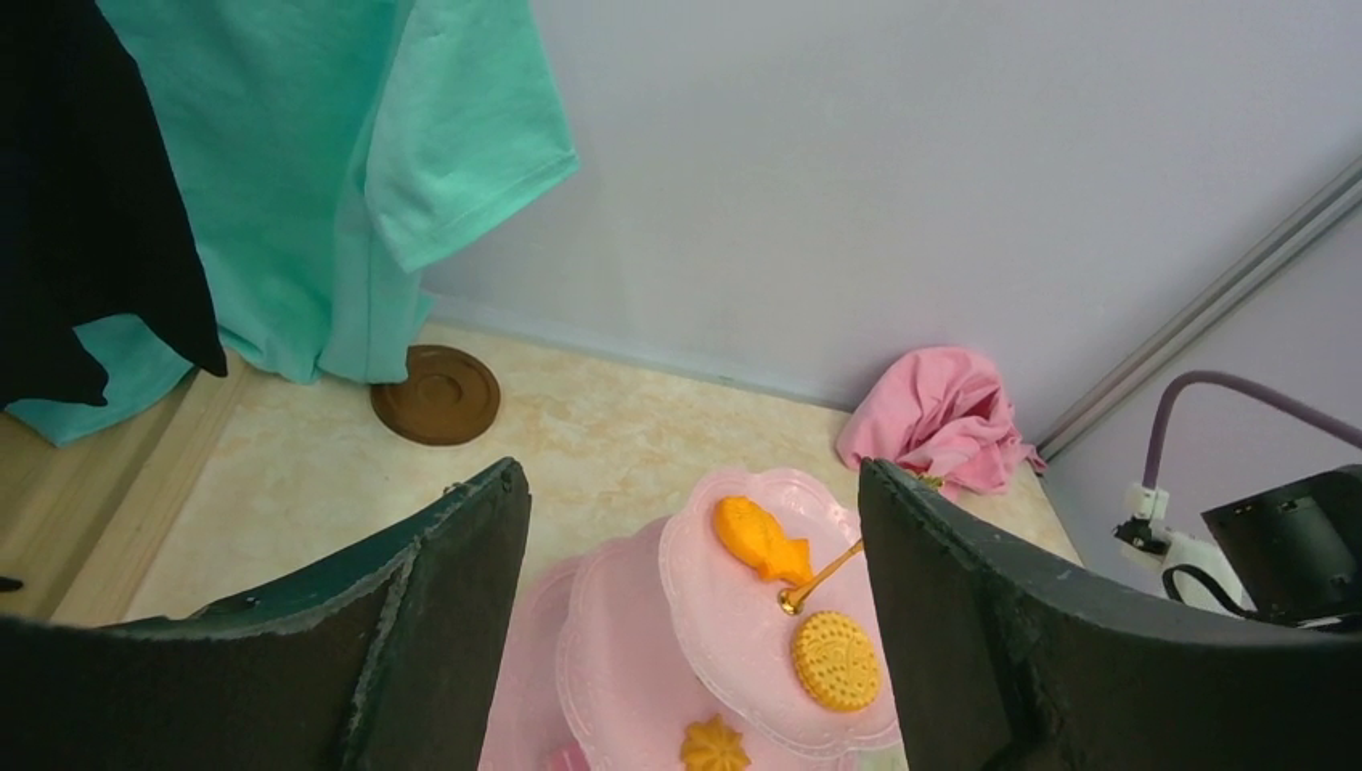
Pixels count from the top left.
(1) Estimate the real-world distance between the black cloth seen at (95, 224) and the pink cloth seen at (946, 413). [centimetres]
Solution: 76.1
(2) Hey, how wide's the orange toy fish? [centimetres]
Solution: 2.8
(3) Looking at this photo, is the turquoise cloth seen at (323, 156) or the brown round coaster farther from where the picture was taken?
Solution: brown round coaster
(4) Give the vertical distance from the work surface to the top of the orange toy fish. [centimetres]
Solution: 22.3
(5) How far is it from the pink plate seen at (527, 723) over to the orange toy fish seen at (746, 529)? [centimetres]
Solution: 23.1
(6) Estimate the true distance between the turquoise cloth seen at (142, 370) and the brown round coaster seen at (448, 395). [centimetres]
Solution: 21.8
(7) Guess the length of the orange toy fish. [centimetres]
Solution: 6.2
